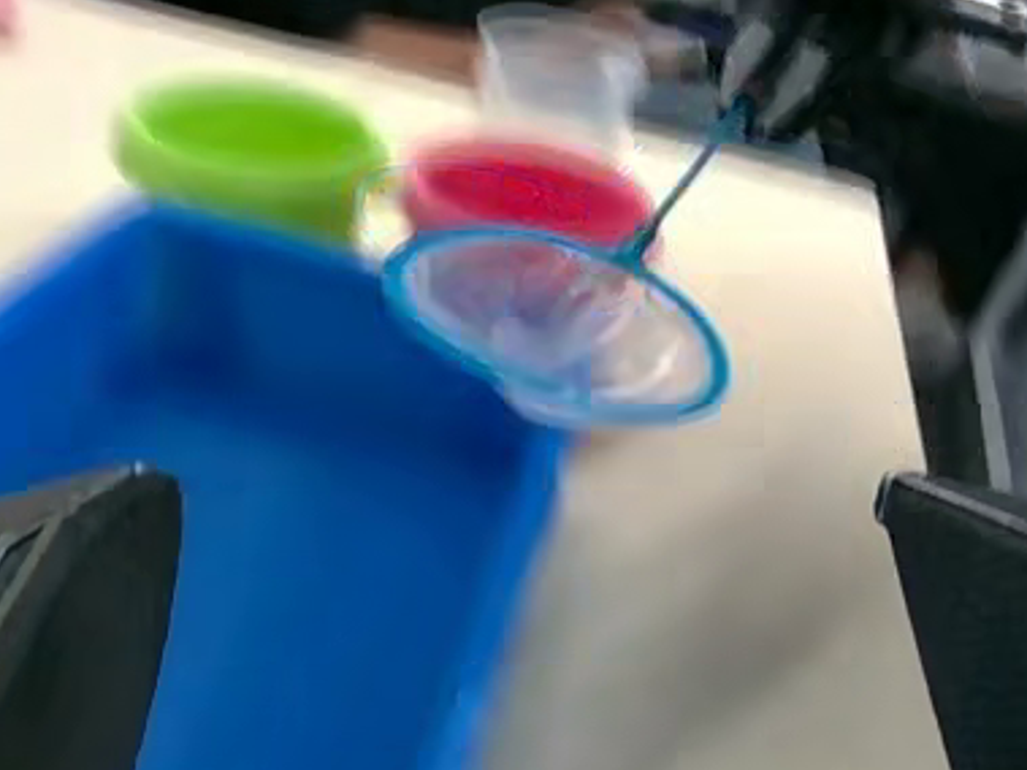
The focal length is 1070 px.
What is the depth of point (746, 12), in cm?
37.4
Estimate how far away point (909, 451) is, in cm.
52.1
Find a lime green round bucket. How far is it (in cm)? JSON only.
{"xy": [242, 174], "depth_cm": 44.4}
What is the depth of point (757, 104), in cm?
38.9
